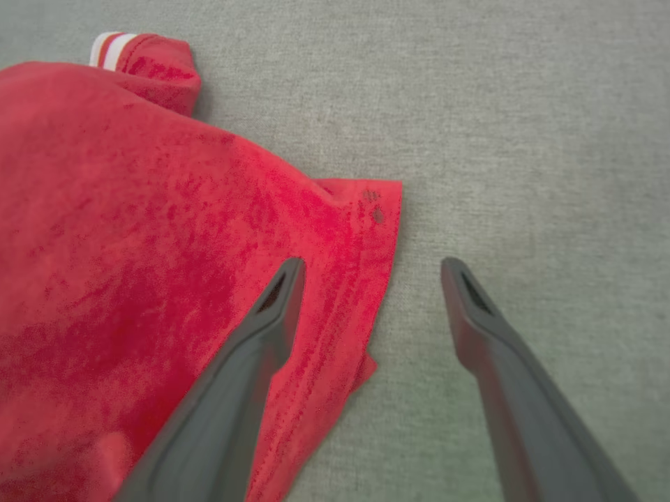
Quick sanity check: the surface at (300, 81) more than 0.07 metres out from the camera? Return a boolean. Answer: true
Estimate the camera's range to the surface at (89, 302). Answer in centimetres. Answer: 10.8 centimetres
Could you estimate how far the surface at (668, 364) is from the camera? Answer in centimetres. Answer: 10.5 centimetres
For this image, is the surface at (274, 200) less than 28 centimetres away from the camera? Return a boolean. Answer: true
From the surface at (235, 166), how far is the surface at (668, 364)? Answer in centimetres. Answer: 17.3 centimetres
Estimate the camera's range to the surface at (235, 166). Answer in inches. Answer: 5.3 inches
